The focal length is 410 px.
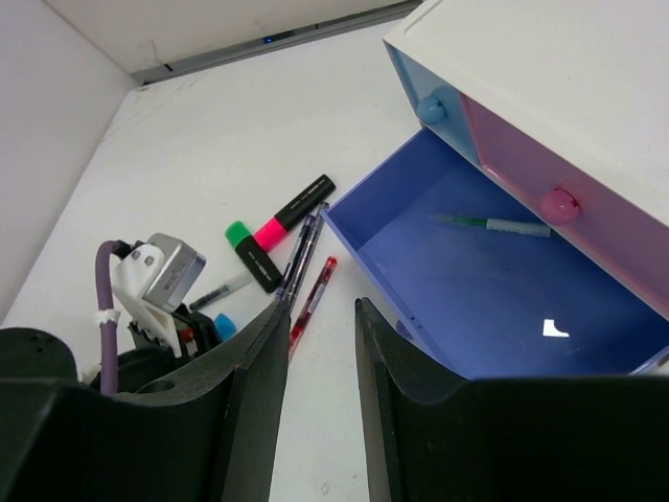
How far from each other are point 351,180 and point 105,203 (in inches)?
17.91

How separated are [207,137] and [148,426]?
632 millimetres

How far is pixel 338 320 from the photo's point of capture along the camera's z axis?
14.94 inches

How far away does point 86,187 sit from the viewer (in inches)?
28.69

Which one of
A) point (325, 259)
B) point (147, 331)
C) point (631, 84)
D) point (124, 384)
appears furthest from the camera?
point (325, 259)

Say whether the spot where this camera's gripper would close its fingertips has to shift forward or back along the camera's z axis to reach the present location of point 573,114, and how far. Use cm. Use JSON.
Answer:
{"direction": "forward", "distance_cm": 3.6}

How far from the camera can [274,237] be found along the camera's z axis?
0.447 m

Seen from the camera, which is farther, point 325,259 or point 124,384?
point 325,259

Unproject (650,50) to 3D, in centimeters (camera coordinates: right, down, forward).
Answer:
(14.0, -9.1, 18.2)

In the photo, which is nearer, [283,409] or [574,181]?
[574,181]

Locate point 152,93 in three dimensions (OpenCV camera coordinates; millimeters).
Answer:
(-350, -305, 779)

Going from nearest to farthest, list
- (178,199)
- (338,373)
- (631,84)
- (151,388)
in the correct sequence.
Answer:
(151,388), (631,84), (338,373), (178,199)

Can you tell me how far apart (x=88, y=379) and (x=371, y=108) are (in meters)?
0.393

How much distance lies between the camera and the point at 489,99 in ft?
0.690

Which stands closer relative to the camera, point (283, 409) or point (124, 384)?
point (124, 384)

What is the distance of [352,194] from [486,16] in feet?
0.519

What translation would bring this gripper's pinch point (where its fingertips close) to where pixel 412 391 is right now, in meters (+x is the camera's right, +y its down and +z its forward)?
(0.018, 0.003, -0.082)

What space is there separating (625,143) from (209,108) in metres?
0.612

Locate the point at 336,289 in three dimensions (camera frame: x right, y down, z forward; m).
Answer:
(0.000, 0.033, 0.396)

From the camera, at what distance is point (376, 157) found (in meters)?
0.448

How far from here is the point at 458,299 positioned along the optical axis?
33.3 centimetres

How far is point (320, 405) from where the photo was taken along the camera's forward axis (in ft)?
1.154

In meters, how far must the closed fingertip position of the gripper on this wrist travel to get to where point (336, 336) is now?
0.231

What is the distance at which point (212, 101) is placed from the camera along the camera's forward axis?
0.660 metres

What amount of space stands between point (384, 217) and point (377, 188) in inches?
1.46

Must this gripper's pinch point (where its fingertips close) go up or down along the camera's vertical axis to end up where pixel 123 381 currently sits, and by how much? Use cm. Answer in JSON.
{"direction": "down", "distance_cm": 6.1}

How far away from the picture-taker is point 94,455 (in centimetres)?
3.7
